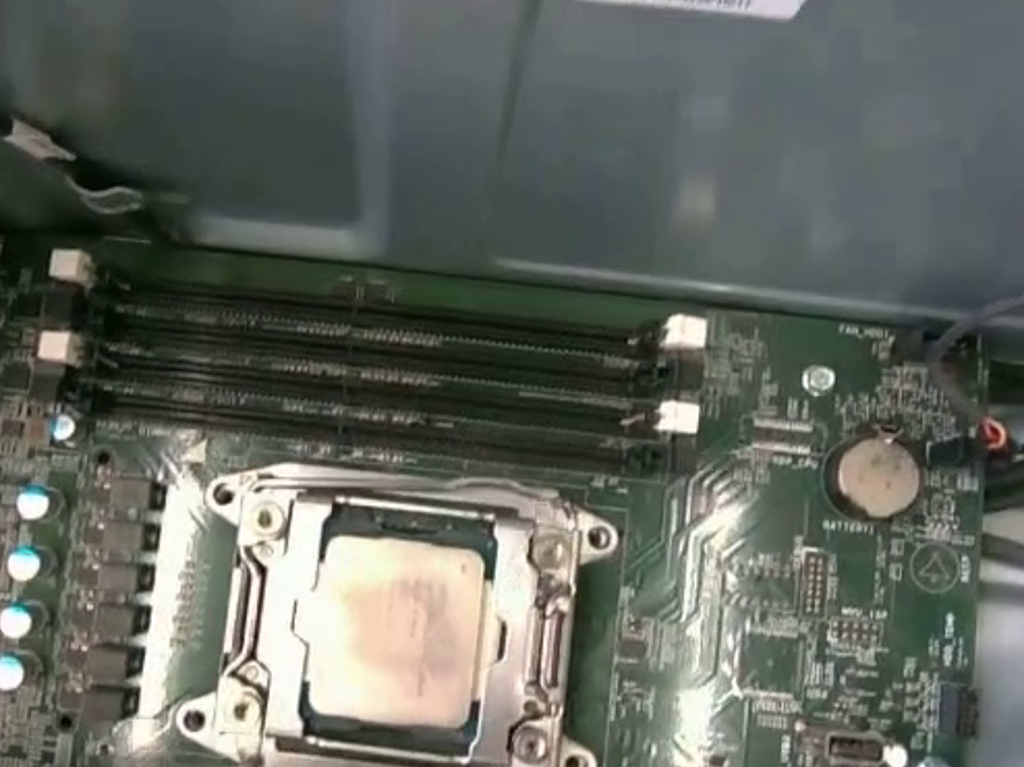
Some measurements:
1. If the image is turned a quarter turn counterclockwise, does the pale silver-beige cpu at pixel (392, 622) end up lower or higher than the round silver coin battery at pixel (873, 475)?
lower
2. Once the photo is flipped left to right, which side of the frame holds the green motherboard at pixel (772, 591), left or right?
left
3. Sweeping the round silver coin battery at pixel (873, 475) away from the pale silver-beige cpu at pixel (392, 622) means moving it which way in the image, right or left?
right
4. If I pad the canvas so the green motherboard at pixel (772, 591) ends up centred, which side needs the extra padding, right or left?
right
